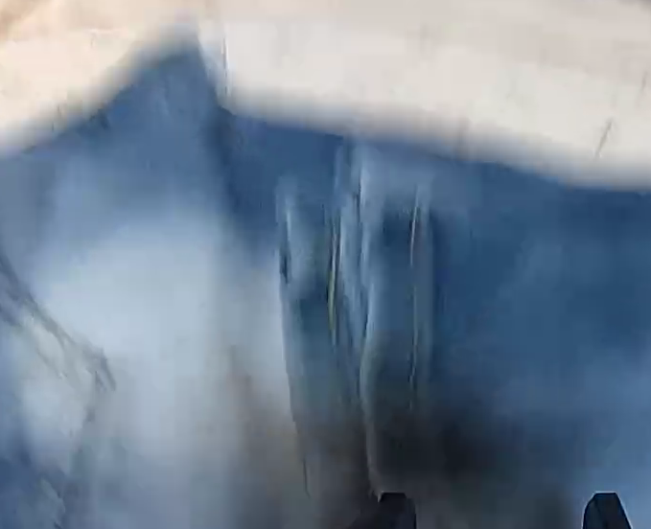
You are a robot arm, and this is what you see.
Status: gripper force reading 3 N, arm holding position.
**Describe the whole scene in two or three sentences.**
A blurry blue area that looks like creased fabric fills most of the view, with paler and darker patches across it. A cream-coloured surface runs along the top. Dark gripper tips poke in at the bottom edge.

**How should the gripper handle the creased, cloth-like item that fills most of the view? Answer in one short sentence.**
Pinch a raised fold gently and lift slowly so that it doesn't snag.

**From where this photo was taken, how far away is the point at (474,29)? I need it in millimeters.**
~312 millimetres

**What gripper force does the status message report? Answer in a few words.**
3 N

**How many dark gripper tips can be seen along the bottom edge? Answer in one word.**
Two

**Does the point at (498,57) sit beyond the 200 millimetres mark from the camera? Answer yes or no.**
yes

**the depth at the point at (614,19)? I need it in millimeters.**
~343 millimetres

